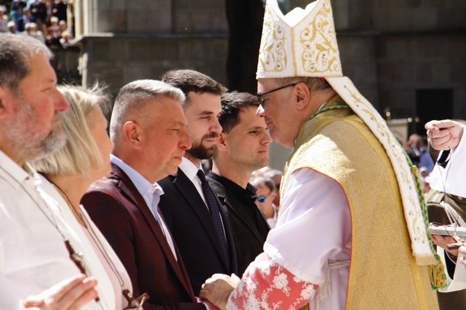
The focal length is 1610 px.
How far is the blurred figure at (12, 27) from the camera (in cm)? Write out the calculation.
Edge pixels: (11, 20), (11, 33)
True size ≈ 30.9 cm
Apparent size = 33 - 20 = 13 px
Distance from the camera = focal length · true size / apparent size = 1610 · 30.9 / 13 = 3826.8 cm
